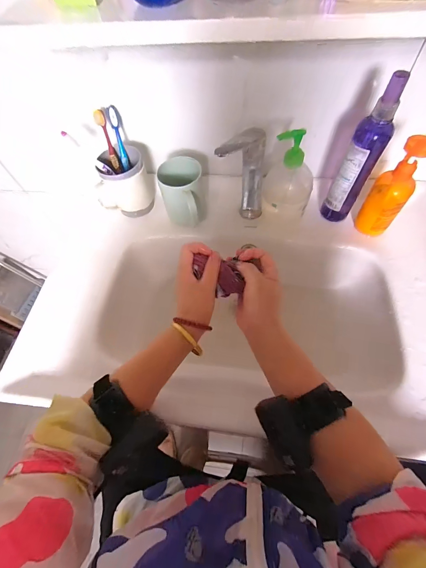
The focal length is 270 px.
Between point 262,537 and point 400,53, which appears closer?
point 262,537

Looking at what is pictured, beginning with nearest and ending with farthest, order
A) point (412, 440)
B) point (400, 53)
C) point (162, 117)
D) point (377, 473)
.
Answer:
point (377, 473), point (412, 440), point (400, 53), point (162, 117)

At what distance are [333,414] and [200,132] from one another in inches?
20.20

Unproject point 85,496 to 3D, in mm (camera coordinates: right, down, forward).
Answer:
(-125, 207, 266)

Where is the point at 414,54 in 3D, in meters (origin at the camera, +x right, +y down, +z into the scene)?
(0.277, -0.315, 0.374)

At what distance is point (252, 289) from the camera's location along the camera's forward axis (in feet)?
1.172

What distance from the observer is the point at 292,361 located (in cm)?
32.9

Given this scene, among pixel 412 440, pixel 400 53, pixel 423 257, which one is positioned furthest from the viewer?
pixel 423 257

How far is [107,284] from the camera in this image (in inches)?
19.27

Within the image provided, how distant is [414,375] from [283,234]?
0.302m

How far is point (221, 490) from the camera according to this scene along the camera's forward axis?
1.039ft

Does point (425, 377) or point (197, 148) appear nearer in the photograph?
point (425, 377)

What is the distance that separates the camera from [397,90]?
0.334 metres

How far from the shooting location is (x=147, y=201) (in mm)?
548

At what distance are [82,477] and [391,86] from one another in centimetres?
56.2

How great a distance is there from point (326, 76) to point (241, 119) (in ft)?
0.465

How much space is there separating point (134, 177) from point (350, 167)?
0.359 m

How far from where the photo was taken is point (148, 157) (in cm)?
56.9

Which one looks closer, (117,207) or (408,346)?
(408,346)

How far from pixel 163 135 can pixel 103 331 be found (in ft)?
1.283

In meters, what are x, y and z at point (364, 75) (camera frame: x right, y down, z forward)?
(0.225, -0.311, 0.406)

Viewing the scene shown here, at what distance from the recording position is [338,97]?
437 millimetres

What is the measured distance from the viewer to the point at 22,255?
99.3 cm
